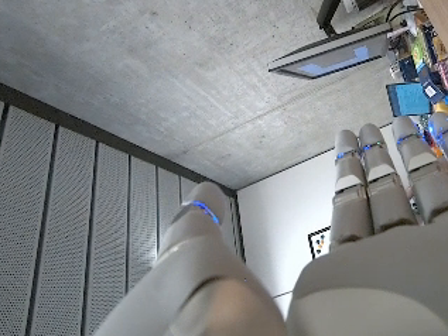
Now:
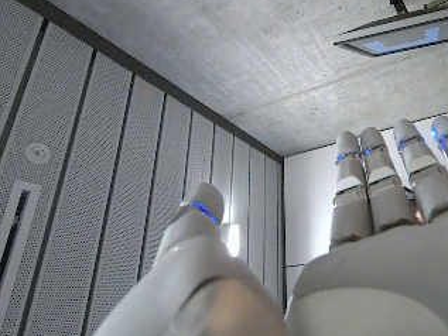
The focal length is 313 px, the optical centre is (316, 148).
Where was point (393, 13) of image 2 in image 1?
[324, 36]
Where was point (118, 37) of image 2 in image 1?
[34, 88]
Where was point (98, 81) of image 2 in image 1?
[13, 137]
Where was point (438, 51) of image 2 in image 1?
[371, 68]
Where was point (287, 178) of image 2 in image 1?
[242, 211]
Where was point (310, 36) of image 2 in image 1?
[247, 65]
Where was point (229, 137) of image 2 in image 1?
[174, 178]
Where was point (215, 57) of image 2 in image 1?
[150, 97]
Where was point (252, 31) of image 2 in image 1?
[187, 67]
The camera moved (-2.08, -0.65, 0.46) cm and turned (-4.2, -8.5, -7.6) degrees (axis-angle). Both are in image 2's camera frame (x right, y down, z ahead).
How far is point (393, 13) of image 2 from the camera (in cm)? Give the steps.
In image 1: (324, 36)
Lens distortion: small, but non-square pixels can throw off triangulation
Depth by eye ≈ 153.4 cm
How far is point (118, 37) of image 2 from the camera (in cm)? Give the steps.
In image 1: (34, 88)
Lens distortion: small, but non-square pixels can throw off triangulation
Depth by eye ≈ 154.4 cm
